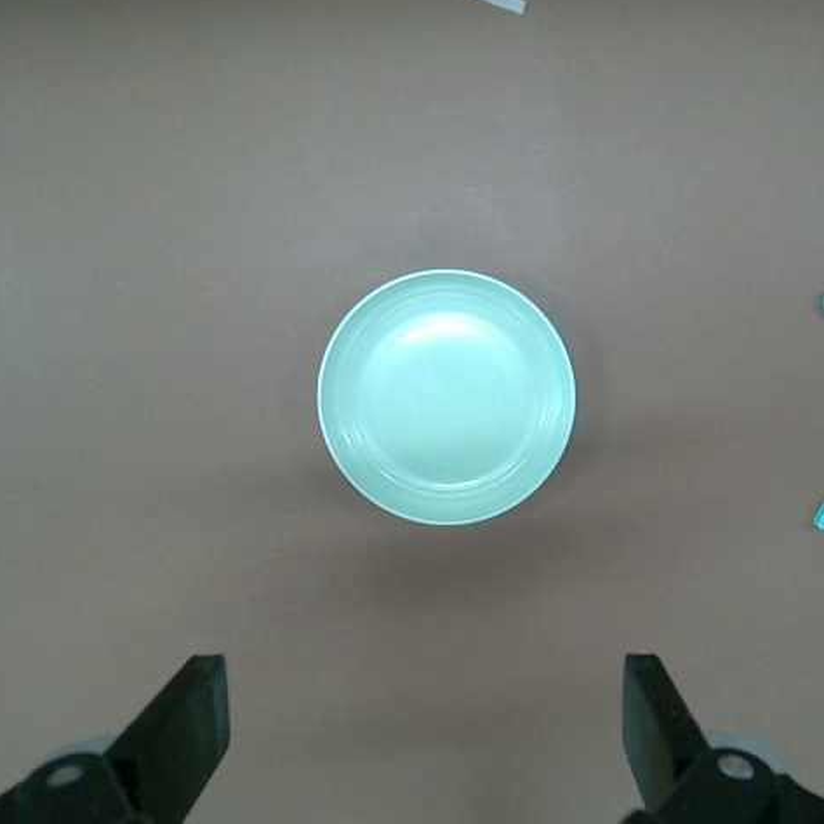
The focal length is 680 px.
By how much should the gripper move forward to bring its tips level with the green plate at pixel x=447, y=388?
37.4 cm

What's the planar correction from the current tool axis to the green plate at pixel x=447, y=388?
Left by 0.8 cm / up by 5.0 cm

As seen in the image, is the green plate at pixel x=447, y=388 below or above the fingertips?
Above

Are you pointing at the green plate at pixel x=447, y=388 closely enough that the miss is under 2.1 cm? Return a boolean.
False

